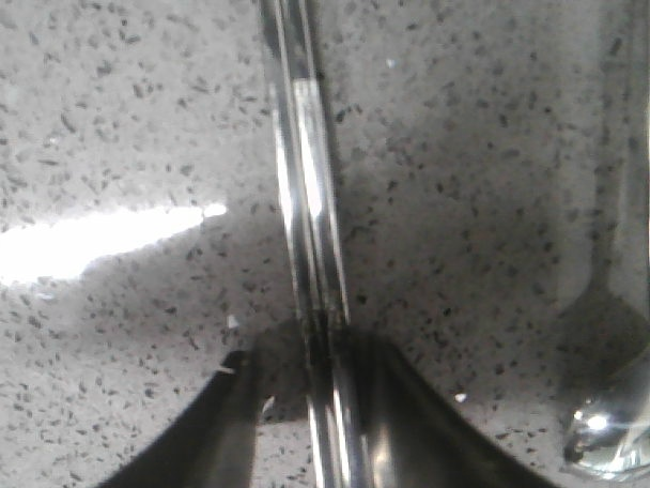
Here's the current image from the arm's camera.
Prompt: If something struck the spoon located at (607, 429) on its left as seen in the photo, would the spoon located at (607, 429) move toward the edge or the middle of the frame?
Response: the edge

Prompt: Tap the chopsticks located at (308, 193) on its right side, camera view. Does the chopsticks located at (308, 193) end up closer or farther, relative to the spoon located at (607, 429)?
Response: farther

